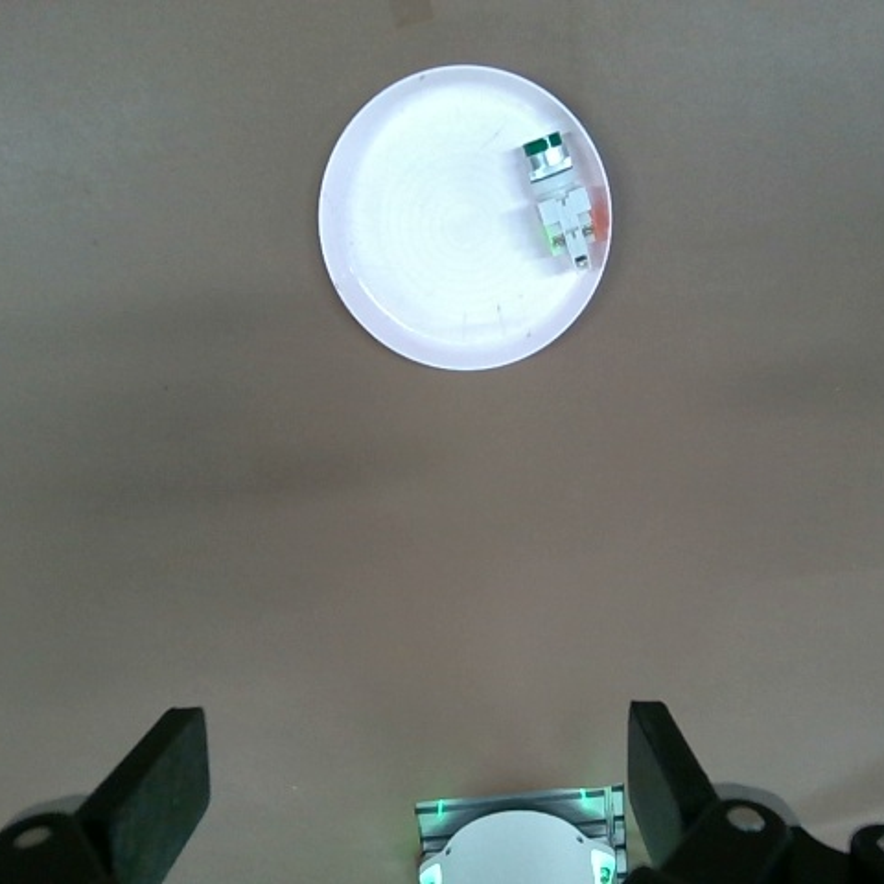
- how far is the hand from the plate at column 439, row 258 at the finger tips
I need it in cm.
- The plate at column 439, row 258 is 36.1cm away.
